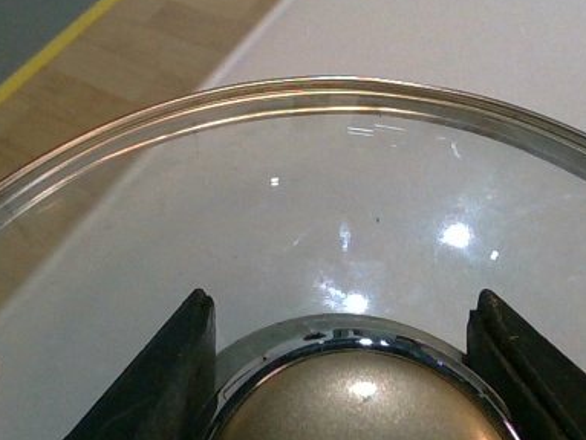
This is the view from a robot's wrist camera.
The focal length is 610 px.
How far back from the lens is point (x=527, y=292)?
Approximately 161 mm.
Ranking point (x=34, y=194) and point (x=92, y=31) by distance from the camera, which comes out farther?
Point (x=92, y=31).
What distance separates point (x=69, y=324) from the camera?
Approximately 155 mm.
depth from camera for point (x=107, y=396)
Approximately 74 mm.
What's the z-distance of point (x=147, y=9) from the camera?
Approximately 1700 mm.
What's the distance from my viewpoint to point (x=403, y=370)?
Approximately 80 mm.
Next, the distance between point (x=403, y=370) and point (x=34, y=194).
Approximately 117 mm.
